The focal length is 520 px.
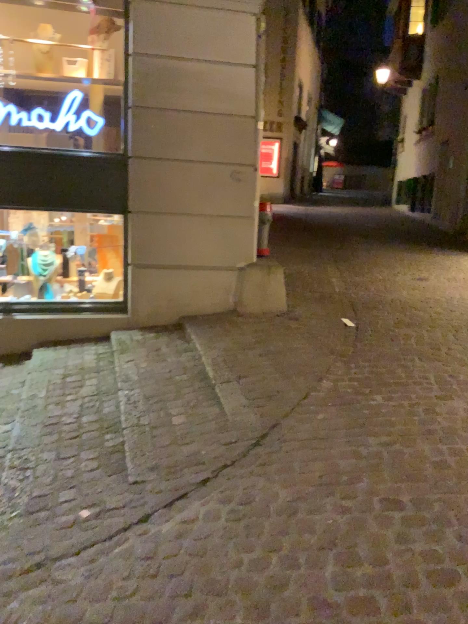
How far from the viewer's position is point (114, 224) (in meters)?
4.73

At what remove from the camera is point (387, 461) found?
2.47 m

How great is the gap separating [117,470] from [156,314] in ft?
7.56

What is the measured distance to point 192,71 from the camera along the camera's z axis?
14.6 feet

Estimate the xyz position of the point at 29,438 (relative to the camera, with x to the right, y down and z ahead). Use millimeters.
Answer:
(-1187, 778, 3021)

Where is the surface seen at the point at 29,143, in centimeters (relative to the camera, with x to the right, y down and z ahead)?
(-174, -138, 443)

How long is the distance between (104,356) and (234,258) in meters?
1.51

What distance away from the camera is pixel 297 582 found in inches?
70.0

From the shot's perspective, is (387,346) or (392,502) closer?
(392,502)

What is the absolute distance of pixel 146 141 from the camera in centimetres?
450

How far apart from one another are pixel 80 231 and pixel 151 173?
2.80 ft

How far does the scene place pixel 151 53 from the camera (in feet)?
14.3

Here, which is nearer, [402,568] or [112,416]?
[402,568]

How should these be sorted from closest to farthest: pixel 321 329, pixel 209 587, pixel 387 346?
pixel 209 587 < pixel 387 346 < pixel 321 329

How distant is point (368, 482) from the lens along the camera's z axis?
232 cm

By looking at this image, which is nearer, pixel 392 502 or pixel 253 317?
pixel 392 502

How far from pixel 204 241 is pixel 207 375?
1.59 meters

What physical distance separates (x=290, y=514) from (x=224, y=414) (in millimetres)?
1016

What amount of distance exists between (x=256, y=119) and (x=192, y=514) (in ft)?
11.6

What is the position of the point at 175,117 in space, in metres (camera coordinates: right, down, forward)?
(-0.50, -1.64, 4.51)

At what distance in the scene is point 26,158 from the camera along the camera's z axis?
4387 millimetres

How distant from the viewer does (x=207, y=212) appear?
4738mm

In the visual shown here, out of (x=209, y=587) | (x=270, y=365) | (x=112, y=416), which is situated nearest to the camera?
(x=209, y=587)
